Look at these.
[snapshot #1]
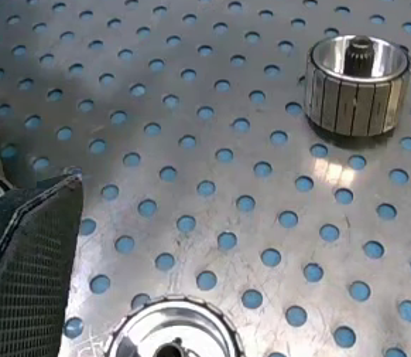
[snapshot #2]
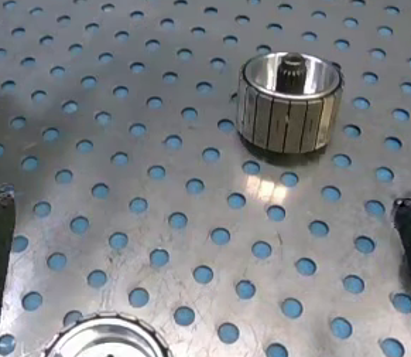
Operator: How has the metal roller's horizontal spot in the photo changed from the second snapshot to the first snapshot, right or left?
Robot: right
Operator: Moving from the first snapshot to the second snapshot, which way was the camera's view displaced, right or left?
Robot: right
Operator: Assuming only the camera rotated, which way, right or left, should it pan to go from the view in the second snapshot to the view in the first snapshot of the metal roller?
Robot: left
